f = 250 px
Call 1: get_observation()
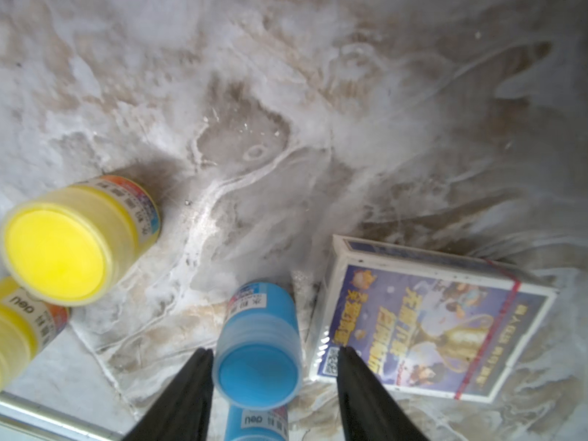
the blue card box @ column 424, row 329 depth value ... 10.6 centimetres
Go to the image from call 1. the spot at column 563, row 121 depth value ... 10.1 centimetres
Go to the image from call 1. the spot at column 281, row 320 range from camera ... 9.4 centimetres
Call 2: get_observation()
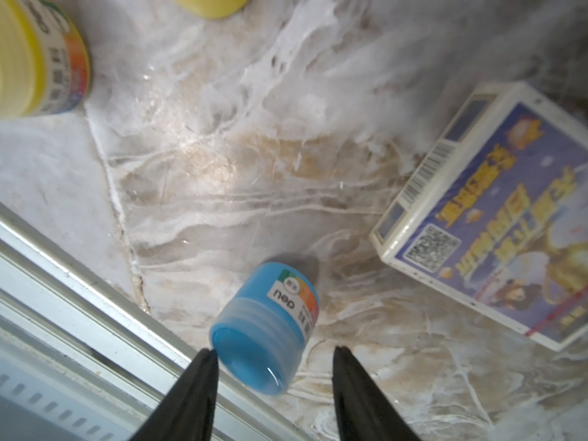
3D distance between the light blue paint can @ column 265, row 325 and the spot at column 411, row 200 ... 6.6 centimetres
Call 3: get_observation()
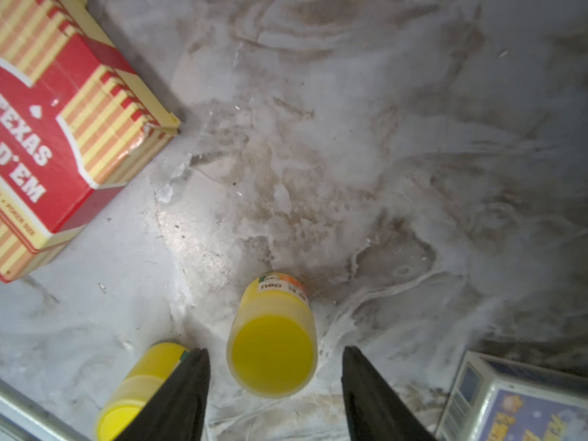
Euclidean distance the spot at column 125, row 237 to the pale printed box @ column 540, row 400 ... 19.3 centimetres
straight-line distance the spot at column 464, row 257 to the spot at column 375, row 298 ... 4.3 centimetres
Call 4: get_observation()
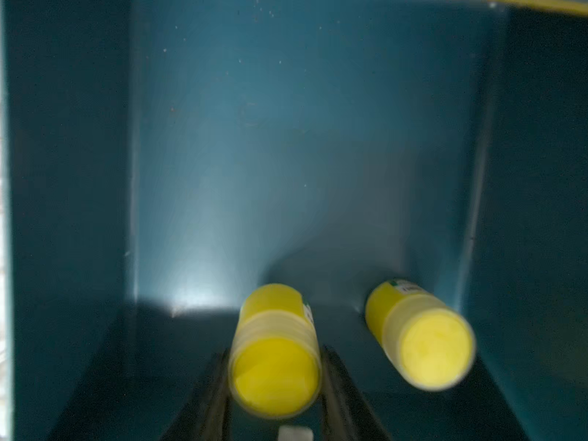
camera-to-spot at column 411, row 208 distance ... 13.6 centimetres
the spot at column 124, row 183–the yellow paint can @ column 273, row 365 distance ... 10.3 centimetres
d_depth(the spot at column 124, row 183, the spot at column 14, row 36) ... 5.5 centimetres
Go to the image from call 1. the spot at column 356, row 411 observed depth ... 7.9 centimetres
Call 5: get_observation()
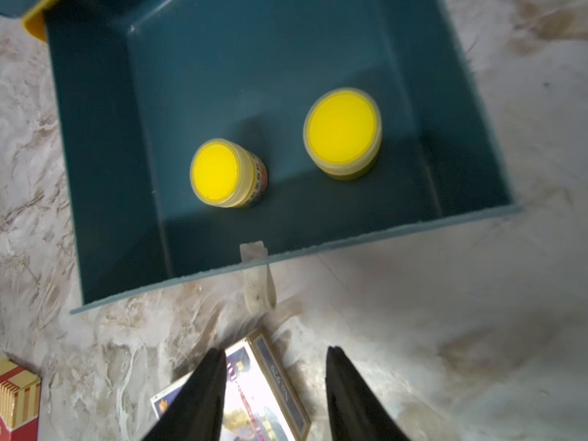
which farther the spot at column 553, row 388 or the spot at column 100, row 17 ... the spot at column 100, row 17
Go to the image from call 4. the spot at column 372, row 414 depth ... 6.5 centimetres
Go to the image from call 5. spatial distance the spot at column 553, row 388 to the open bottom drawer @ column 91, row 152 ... 25.7 centimetres
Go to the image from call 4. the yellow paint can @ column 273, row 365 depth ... 7.8 centimetres
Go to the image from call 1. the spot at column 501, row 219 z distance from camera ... 11.3 centimetres
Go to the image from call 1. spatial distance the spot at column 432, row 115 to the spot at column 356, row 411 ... 9.9 centimetres
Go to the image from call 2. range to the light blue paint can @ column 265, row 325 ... 9.0 centimetres
